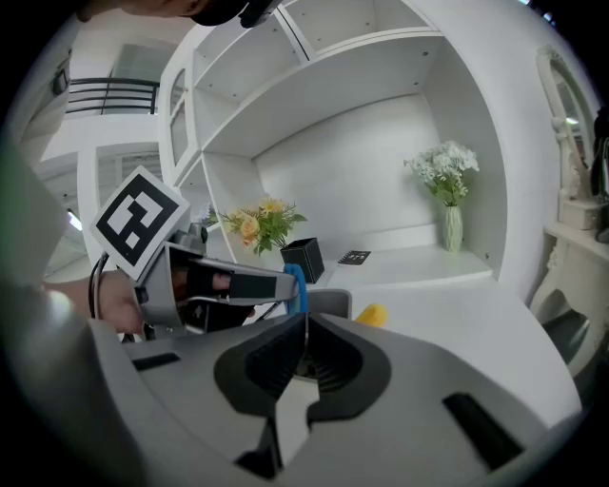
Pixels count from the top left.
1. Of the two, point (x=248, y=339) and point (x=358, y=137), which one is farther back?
point (x=358, y=137)
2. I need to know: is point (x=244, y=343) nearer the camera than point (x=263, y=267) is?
Yes.
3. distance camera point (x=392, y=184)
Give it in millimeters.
401
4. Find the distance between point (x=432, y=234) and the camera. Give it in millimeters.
372
